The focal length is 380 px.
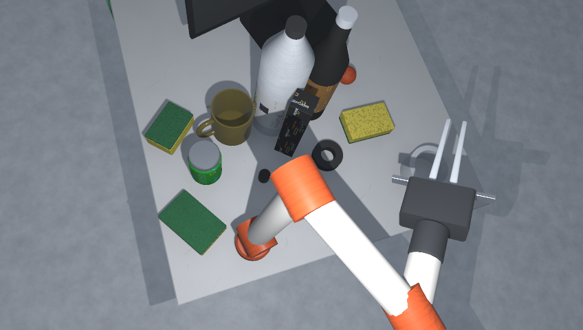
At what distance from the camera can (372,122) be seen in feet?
2.77

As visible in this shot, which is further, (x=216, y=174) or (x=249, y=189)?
(x=249, y=189)

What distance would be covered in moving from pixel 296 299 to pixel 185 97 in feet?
3.00

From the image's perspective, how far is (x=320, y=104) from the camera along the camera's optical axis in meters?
0.78

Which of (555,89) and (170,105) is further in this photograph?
(555,89)

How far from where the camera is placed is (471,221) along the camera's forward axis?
164.3 centimetres

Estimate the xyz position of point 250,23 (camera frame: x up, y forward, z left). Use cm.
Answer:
(33.1, 89.6, 9.5)

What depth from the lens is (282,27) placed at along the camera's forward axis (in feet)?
2.97

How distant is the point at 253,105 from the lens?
739 mm

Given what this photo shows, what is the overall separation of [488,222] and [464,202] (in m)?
1.34

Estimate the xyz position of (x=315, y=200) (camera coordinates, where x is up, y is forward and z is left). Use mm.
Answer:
(-37, 397, -24)

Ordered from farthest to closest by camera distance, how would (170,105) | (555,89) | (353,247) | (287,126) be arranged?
(555,89)
(170,105)
(287,126)
(353,247)

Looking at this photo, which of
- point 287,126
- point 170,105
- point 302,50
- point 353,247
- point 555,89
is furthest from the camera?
point 555,89

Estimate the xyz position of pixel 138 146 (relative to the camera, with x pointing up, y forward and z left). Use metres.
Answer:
(0.071, 1.507, 0.600)

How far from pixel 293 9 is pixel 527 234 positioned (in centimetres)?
144.4

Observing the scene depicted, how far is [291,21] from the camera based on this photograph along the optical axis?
548 millimetres

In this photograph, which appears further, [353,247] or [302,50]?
[302,50]

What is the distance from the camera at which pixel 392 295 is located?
420 mm

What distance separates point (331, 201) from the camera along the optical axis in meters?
0.42

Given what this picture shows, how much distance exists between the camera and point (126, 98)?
5.124ft

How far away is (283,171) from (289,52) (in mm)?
244

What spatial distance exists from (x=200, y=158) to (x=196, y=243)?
0.16 meters

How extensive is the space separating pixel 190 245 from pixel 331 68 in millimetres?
414
